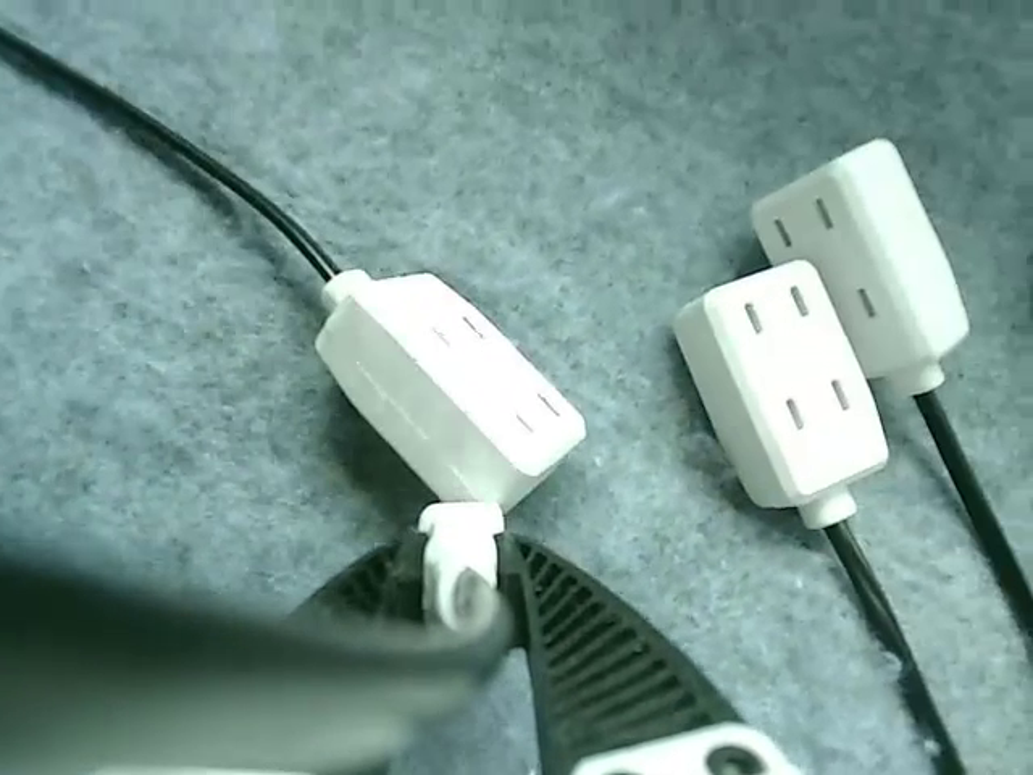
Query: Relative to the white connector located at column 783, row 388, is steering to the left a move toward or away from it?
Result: away from
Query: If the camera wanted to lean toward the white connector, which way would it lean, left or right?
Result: right
